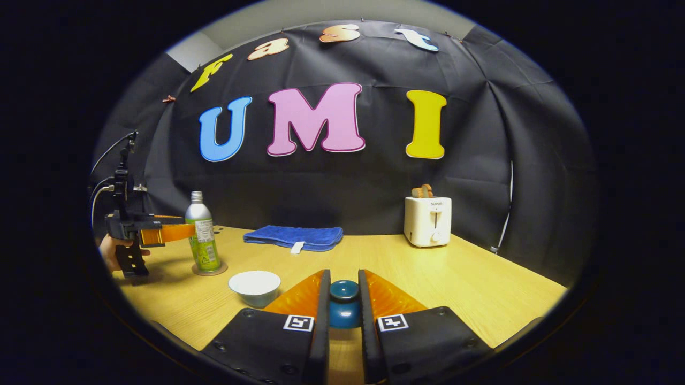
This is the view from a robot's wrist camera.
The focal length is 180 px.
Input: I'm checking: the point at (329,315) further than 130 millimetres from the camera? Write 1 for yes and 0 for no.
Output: 0
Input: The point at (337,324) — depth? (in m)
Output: 0.08
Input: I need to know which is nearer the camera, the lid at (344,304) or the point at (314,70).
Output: lid at (344,304)
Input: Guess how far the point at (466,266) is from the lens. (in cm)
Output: 27
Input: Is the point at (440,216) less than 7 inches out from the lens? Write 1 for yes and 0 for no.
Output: 0
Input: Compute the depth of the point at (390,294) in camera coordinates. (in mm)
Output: 94
